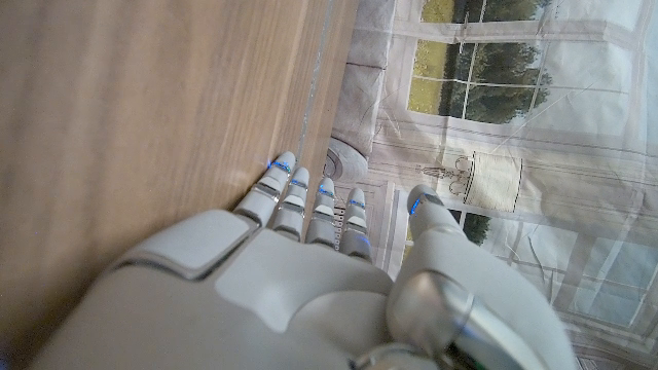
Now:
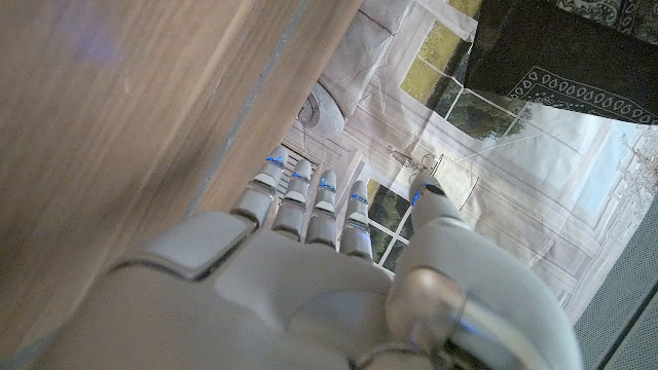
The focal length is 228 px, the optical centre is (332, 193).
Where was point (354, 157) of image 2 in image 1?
[387, 189]
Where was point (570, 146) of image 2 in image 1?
[609, 90]
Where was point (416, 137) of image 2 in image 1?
[441, 146]
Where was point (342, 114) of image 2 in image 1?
[363, 155]
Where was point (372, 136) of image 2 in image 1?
[397, 162]
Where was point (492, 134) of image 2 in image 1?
[518, 112]
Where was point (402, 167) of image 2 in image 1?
[438, 179]
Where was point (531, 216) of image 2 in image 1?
[600, 175]
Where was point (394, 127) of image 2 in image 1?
[415, 147]
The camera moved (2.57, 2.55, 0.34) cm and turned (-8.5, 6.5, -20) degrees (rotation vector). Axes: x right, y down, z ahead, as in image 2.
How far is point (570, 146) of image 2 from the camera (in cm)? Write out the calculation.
Match in image 1: (609, 90)
Lens distortion: small, but non-square pixels can throw off triangulation
Depth ≈ 48.8 cm
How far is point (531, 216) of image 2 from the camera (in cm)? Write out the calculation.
Match in image 1: (600, 175)
Lens distortion: small
With the camera's turn undone = (600, 175) rotated by (8.5, -6.5, 20) degrees = (541, 224)
Parallax in x = 541 - 531 = 10 px
Pixels from centre = 541 - 332 = 209 px
Depth = (focal length * move right - pixels from centre * move ahead) / parallax = (228 * 2.57 - 209 * 0.34) / 10 = (585.96 - 71.06) / 10 = 514.9 / 10 = 51.5 cm
